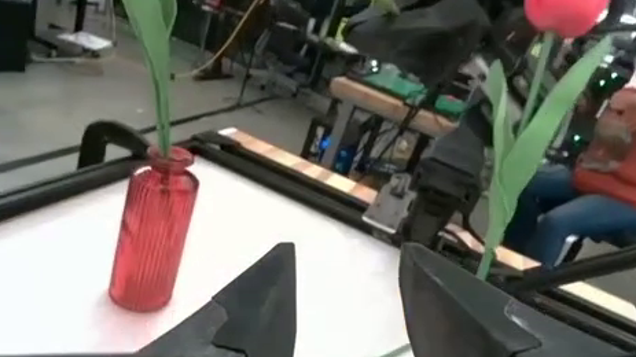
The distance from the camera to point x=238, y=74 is 184.5 inches.
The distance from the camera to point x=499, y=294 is 3.0 inches.
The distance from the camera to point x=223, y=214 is 21.5 inches.
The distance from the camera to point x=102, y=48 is 147.3 inches.
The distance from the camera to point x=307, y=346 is 15.1 inches.
